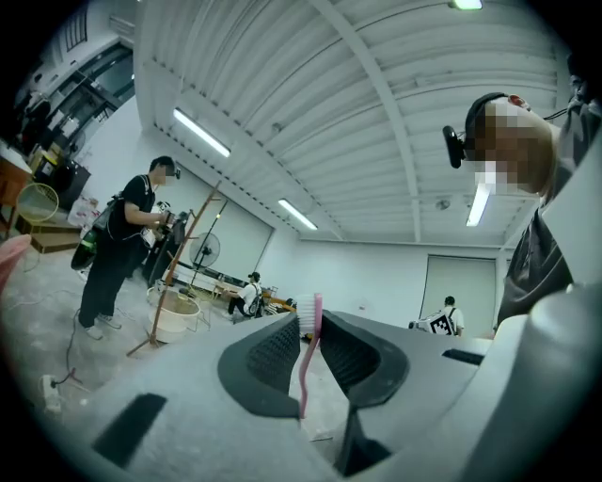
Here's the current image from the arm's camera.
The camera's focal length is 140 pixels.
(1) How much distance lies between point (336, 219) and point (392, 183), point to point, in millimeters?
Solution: It comes to 1750 millimeters.
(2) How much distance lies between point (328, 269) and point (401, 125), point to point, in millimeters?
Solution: It comes to 3549 millimeters.
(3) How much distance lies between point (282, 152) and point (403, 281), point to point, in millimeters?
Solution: It comes to 3444 millimeters.
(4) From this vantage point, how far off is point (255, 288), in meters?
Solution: I'd say 2.505 meters.
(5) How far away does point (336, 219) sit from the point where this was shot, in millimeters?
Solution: Depth: 3498 millimeters.
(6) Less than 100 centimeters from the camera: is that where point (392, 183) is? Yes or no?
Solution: No.
